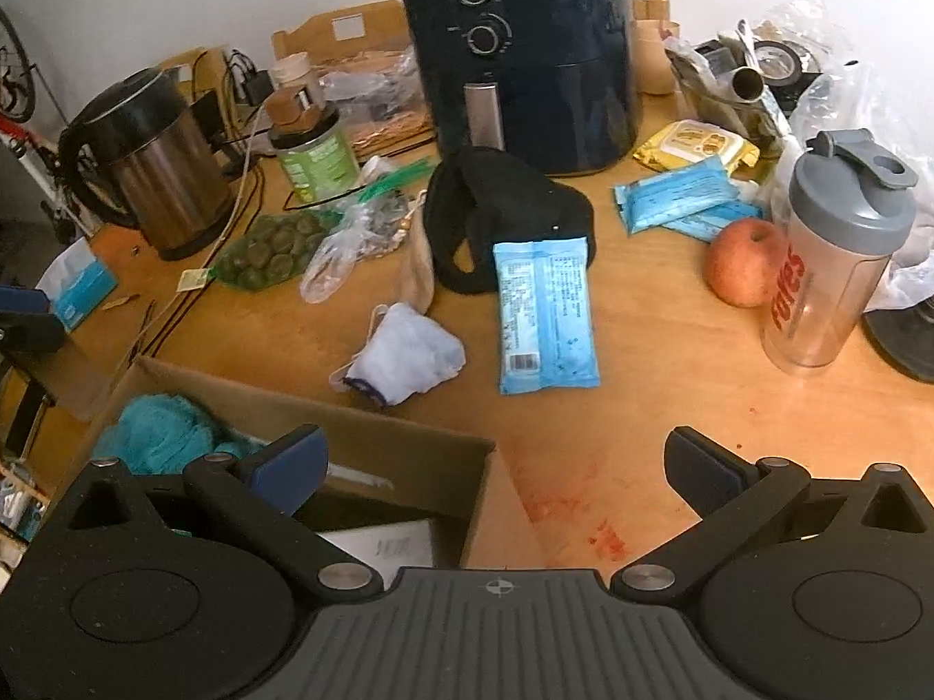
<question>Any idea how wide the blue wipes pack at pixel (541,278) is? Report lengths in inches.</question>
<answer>Somewhere near 2.8 in.</answer>
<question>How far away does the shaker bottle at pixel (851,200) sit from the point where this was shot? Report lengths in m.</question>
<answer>I'd say 0.243 m.</answer>
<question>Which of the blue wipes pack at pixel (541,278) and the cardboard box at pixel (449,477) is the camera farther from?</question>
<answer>The blue wipes pack, I'd say.</answer>
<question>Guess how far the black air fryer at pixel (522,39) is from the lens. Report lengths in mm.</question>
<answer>Roughly 450 mm from the viewpoint.</answer>
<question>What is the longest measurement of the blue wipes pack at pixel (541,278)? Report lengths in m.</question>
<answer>Around 0.118 m long.</answer>
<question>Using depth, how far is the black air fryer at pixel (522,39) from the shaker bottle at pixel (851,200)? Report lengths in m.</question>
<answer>Close to 0.337 m.</answer>
